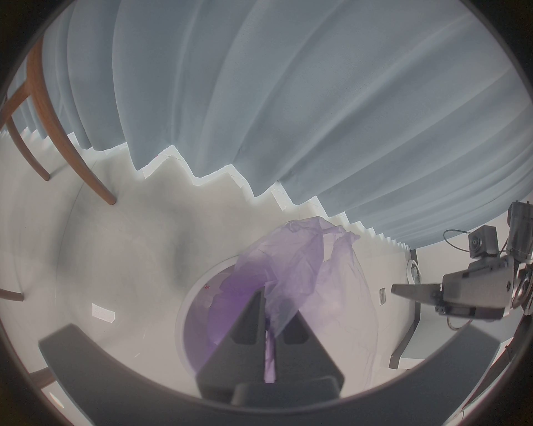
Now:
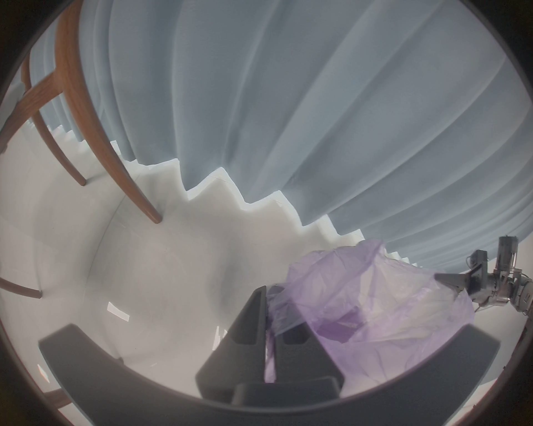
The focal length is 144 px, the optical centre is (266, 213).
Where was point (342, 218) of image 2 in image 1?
[296, 187]
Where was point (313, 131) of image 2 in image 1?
[246, 96]
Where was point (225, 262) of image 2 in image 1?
[179, 236]
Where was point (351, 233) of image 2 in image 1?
[308, 202]
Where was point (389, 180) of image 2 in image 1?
[337, 145]
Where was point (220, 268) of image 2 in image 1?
[174, 243]
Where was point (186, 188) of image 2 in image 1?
[137, 168]
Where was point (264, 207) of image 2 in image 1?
[217, 181]
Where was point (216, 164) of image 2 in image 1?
[166, 142]
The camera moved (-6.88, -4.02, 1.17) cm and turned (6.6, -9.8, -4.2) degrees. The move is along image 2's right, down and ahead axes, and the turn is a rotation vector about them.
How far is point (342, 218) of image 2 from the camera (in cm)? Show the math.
Same point in image 1: (296, 187)
Lens distortion: too large to triangulate
Depth ≈ 45.3 cm
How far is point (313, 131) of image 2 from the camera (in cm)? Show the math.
Same point in image 1: (246, 96)
Lens distortion: too large to triangulate
Depth ≈ 23.7 cm
